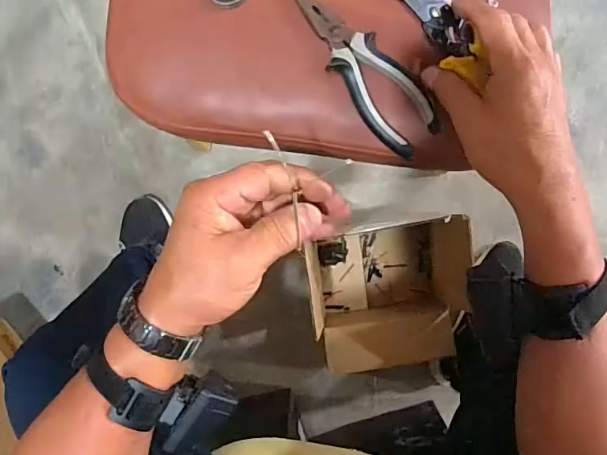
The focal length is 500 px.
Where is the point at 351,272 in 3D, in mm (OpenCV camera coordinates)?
(79, 75, 813)

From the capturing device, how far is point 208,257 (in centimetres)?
28.2

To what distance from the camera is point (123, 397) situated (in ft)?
0.964

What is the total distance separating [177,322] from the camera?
0.288 m

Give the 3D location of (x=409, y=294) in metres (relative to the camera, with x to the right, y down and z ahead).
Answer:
(0.178, 0.113, 0.811)

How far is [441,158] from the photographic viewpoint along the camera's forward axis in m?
0.348

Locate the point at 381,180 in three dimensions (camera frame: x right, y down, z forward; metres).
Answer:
(0.131, -0.078, 0.819)

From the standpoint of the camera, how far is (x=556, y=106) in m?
0.283

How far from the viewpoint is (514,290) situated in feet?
1.052

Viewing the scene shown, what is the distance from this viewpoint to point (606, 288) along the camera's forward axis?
0.919 ft

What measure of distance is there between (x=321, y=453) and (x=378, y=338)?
0.189 meters

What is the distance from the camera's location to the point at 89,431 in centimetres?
29.2

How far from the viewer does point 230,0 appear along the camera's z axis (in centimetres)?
35.2
